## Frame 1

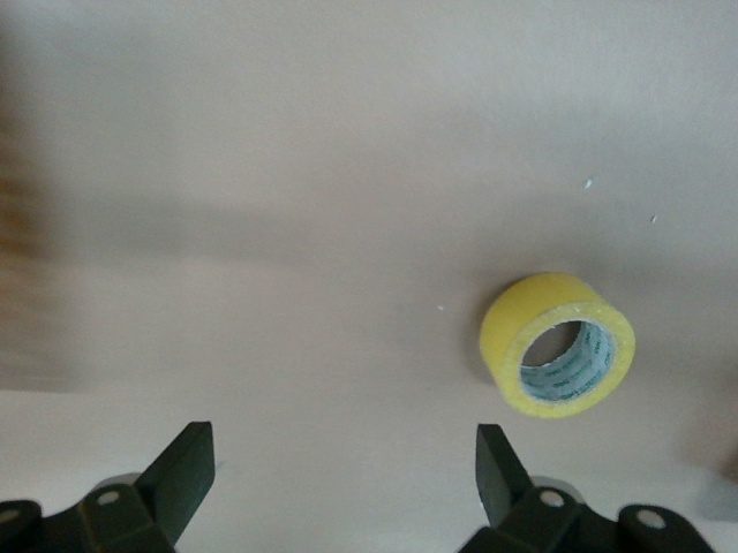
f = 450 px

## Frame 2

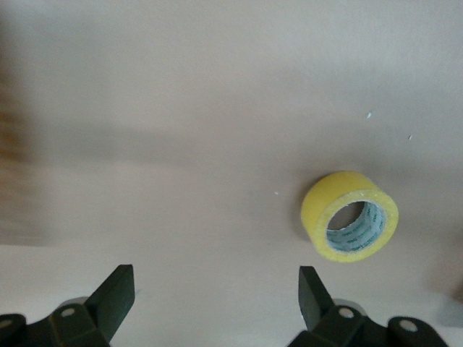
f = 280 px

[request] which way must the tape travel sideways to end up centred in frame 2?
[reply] Left
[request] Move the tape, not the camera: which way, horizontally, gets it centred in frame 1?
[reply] Left
